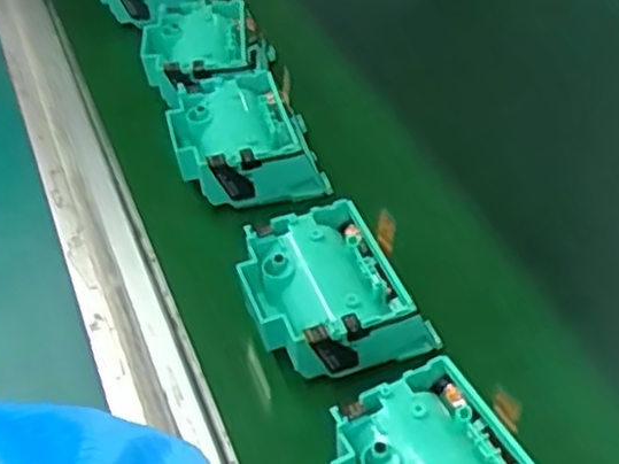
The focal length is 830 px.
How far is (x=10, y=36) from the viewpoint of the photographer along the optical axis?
650 millimetres

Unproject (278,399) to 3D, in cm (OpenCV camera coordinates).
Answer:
(-1.5, 7.9, 38.9)

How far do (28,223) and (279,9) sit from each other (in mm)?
584

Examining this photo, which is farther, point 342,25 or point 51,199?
point 342,25

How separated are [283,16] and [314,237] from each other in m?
0.66

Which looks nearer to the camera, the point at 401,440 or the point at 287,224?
the point at 401,440

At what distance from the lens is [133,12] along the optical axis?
60.2 centimetres

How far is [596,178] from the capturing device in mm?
629

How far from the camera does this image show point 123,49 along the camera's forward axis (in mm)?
624

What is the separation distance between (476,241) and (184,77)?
8.05 inches

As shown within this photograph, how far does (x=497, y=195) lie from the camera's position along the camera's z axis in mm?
637

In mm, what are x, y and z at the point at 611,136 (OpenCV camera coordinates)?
(228, -72, 618)

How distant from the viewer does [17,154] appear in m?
0.51

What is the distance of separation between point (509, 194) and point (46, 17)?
38.5cm

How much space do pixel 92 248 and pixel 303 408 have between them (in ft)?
0.49

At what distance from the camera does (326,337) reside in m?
0.34

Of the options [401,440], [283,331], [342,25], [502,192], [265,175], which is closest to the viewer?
[401,440]

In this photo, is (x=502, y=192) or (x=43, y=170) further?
(x=502, y=192)

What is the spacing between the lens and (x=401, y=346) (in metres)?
0.37

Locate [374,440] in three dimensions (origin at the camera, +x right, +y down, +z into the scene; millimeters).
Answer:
(25, 78, 310)

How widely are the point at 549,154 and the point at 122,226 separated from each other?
33.8 centimetres

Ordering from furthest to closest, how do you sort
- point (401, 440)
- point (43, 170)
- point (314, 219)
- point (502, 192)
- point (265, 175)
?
1. point (502, 192)
2. point (43, 170)
3. point (265, 175)
4. point (314, 219)
5. point (401, 440)

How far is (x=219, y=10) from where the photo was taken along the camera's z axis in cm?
54.2
